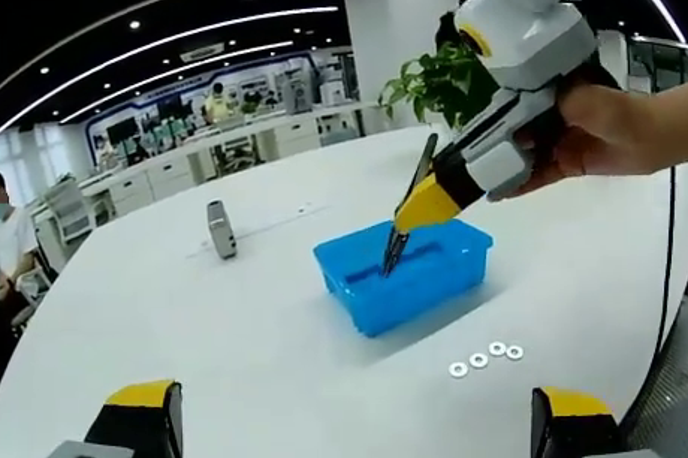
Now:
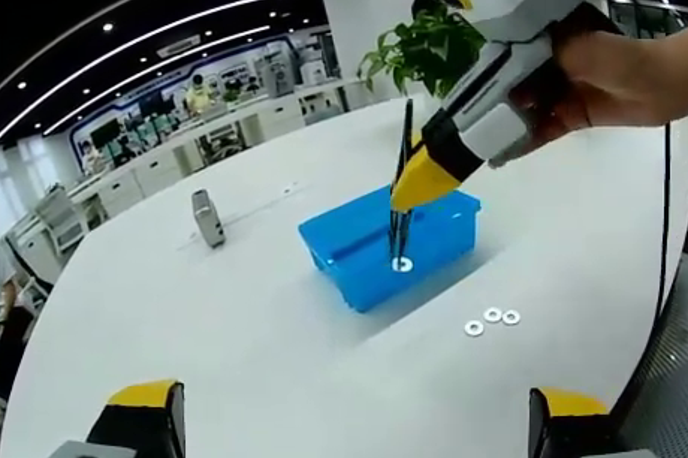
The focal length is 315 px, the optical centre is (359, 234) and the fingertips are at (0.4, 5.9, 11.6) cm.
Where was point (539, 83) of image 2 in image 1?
[540, 127]
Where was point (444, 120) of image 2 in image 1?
[454, 153]
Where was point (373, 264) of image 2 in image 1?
[384, 290]
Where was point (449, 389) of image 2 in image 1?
[452, 417]
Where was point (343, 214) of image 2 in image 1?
[358, 240]
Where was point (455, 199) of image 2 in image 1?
[467, 234]
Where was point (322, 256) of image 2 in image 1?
[334, 279]
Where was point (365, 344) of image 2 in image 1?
[373, 367]
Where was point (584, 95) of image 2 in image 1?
[581, 142]
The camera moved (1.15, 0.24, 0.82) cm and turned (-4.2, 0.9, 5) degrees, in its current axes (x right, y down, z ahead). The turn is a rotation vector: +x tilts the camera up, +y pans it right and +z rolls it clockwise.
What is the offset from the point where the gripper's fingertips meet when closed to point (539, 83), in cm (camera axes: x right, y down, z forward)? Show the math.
In image 1: (540, 127)
Lens distortion: too large to triangulate
Depth ≈ 12.1 cm
Right of the camera ≈ 8.6 cm
Down from the camera ≈ -7.3 cm
Offset = (right, down, depth) - fingertips = (8.6, -7.3, 12.1) - (0.4, 5.9, 11.6) = (8.2, -13.2, 0.5) cm
Is that point where the fingertips would close? no
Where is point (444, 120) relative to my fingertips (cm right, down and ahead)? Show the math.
In image 1: (454, 153)
Lens distortion: small
With the camera's turn undone = (454, 153) rotated by (4.2, -0.9, -5) degrees = (442, 120)
Shift in x = 442 - 444 = -2 px, too small to triangulate
Depth ≈ 18.2 cm
Right of the camera ≈ 5.3 cm
Down from the camera ≈ -7.1 cm
Offset = (right, down, depth) - fingertips = (5.3, -7.1, 18.2) - (0.4, 5.9, 11.6) = (4.9, -13.0, 6.6) cm
Is that point where the fingertips would close? no
